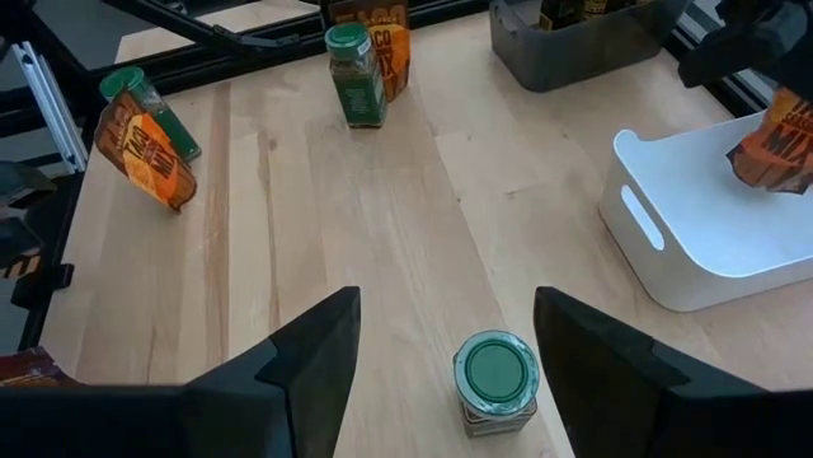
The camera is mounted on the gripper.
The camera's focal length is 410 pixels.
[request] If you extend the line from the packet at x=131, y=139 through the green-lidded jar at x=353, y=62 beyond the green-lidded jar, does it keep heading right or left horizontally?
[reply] Right.
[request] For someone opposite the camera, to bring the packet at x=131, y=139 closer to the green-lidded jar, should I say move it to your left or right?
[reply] Left.
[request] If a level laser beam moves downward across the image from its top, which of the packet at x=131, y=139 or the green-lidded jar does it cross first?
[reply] The green-lidded jar.
